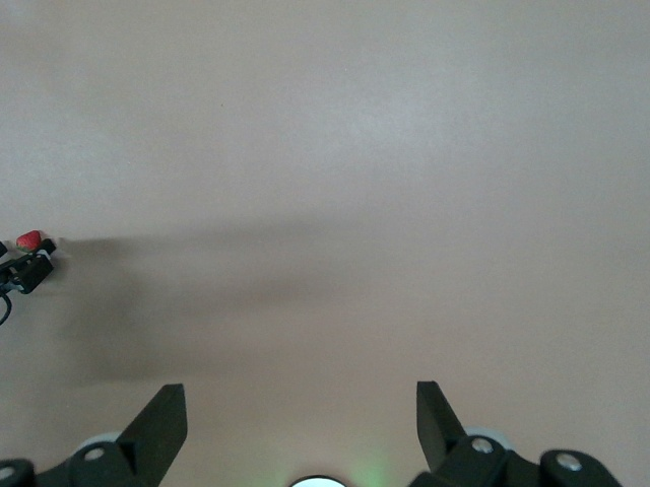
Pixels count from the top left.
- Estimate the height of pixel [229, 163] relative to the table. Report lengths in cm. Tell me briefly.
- Its height is 0.0 centimeters.
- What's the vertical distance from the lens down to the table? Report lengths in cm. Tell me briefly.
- It's 62.4 centimeters up.
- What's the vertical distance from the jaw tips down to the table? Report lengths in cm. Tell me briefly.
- I'd estimate 47.6 centimeters.
